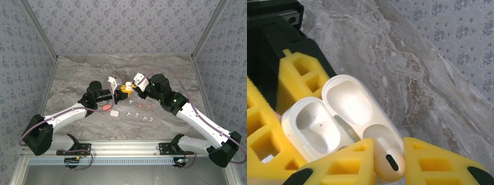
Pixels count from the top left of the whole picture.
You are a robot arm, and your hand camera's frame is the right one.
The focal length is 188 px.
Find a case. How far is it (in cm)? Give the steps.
Pixel: (312, 126)
Edge pixels: (306, 159), (380, 106)
Size in pixels = √((380 − 306)² + (159 − 106)²) = 91 px
Real size ≈ 4.2 cm
Distance from the camera = focal length × real size / size in pixels = 188 × 4.2 / 91 = 8.7 cm
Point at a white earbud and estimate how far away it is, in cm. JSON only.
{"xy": [388, 157], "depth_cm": 8.5}
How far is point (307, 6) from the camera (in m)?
0.579
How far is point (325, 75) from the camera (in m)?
0.112
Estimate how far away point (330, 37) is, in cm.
53.0
